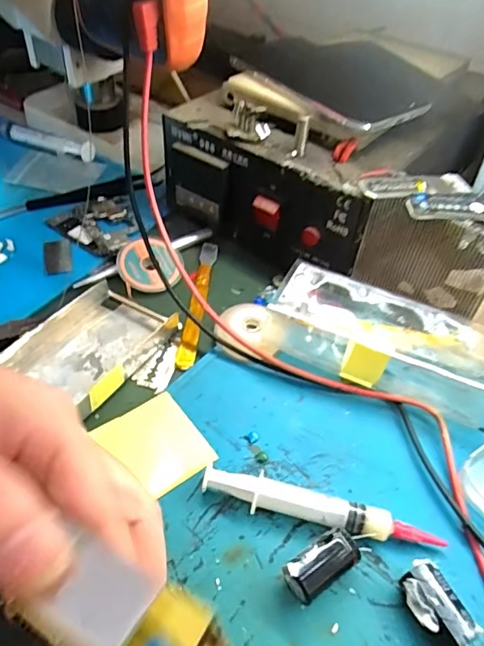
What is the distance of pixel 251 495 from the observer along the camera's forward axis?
0.245 m

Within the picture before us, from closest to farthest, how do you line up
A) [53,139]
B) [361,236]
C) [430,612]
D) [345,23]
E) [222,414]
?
[430,612], [222,414], [361,236], [53,139], [345,23]

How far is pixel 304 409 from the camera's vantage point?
29.5 centimetres

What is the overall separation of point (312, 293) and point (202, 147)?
132 mm

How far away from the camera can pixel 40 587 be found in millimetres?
129

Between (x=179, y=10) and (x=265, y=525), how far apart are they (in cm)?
26.7

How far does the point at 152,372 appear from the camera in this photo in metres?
0.312

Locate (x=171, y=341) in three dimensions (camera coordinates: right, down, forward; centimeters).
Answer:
(-4.5, 1.2, 32.9)

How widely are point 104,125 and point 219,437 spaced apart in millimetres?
331

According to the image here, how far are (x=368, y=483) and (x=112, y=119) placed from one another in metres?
0.380

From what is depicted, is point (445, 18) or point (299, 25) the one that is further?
point (445, 18)

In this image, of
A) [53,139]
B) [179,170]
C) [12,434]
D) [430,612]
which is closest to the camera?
[12,434]

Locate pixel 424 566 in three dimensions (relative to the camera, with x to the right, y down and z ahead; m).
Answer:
(0.077, 0.103, 0.219)

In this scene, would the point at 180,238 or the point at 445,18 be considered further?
the point at 445,18

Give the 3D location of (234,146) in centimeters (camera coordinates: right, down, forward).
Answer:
(-0.5, -11.7, 34.3)

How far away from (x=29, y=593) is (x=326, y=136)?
0.302 m

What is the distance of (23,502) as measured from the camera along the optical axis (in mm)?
135

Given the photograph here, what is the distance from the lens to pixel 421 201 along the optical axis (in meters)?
0.283

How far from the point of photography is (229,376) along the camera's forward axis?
30.9cm

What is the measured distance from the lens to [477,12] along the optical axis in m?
0.582

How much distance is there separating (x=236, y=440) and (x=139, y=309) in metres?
0.120

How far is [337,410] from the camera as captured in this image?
296 millimetres

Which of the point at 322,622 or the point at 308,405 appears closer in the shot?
the point at 322,622
